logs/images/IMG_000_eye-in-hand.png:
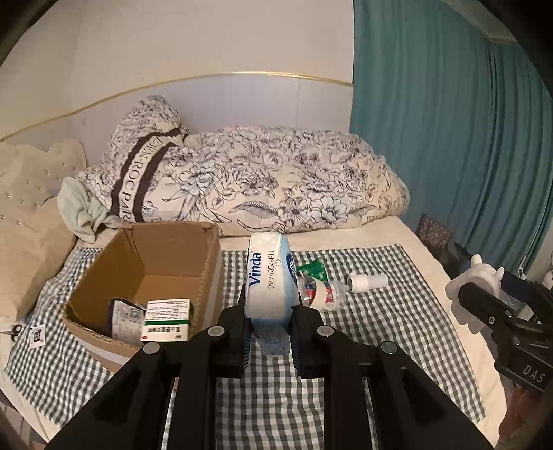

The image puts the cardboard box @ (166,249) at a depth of 432 millimetres.
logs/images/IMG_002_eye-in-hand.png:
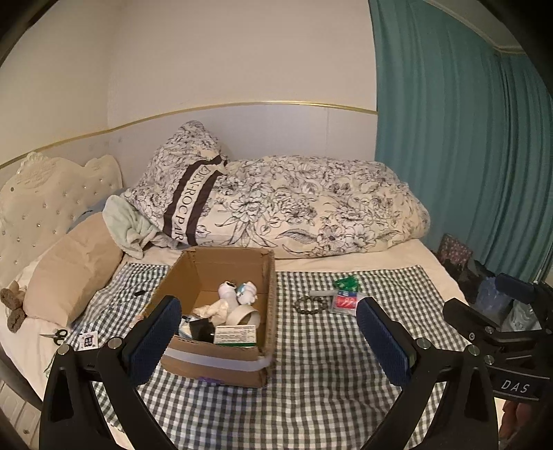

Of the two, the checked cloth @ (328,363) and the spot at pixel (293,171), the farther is the spot at pixel (293,171).
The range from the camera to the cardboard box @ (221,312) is 465 millimetres.
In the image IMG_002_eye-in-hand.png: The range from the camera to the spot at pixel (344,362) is 374 millimetres.
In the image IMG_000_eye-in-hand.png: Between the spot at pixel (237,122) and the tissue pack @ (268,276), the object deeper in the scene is the spot at pixel (237,122).
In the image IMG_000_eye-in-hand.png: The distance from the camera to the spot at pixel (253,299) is 88 millimetres.
